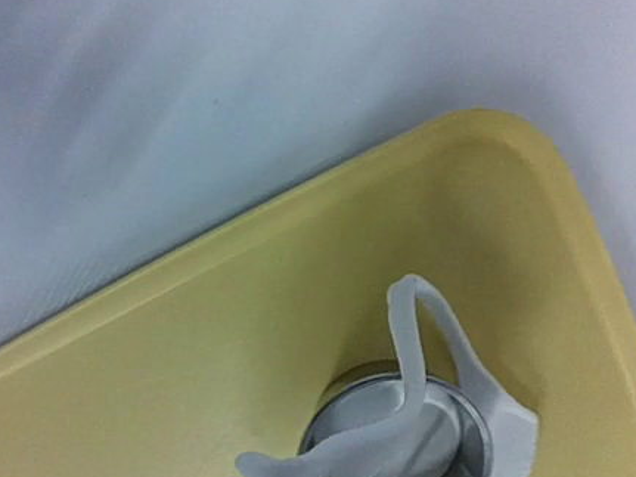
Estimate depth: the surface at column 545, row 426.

around 17.4cm

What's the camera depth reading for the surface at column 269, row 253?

around 18.3cm

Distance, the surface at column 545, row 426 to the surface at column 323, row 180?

around 12.6cm

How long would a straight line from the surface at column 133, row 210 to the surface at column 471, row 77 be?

around 14.1cm

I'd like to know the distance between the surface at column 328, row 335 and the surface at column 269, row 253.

around 3.7cm

